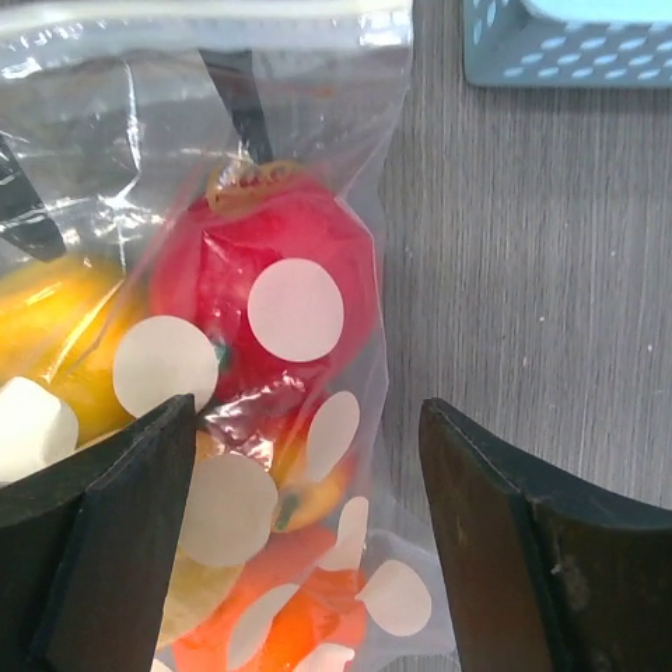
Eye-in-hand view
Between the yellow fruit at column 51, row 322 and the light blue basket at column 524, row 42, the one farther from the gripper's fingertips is the light blue basket.
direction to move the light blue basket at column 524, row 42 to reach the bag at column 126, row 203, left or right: left
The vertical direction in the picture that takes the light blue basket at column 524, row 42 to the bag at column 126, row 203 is down.
